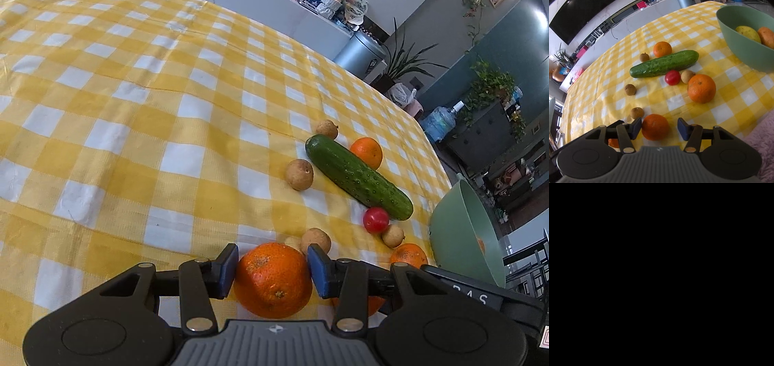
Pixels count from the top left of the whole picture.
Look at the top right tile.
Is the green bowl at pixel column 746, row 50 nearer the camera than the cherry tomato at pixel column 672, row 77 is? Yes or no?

yes

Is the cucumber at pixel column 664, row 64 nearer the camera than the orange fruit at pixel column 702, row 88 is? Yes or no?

no

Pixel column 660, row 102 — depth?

198 mm

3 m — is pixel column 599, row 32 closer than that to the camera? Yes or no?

yes

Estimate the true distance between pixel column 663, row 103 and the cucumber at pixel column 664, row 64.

76 mm

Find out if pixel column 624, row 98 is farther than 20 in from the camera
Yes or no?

no

